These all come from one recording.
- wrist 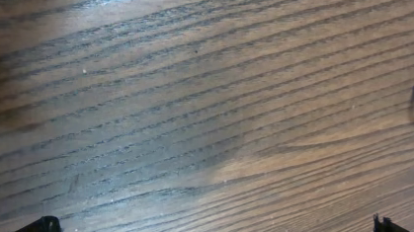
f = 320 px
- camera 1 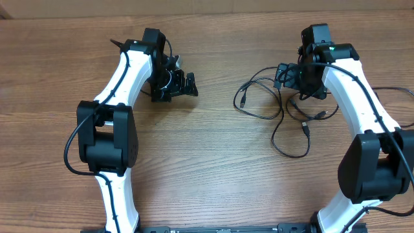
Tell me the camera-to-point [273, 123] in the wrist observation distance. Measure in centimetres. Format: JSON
{"answer_cm": 15.9}
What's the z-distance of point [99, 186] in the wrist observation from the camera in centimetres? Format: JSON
{"answer_cm": 13.5}
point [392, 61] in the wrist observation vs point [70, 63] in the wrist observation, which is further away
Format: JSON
{"answer": "point [392, 61] in the wrist observation"}
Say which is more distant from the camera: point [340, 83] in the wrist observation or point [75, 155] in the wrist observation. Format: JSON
{"answer": "point [340, 83] in the wrist observation"}
